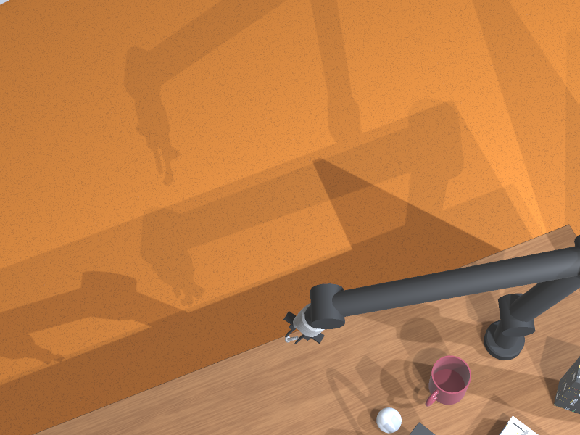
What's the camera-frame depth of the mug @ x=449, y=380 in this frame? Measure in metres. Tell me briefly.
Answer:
About 1.82m.
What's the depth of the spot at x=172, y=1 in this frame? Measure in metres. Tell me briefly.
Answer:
About 3.24m.
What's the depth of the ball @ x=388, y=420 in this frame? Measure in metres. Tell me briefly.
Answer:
About 1.75m.
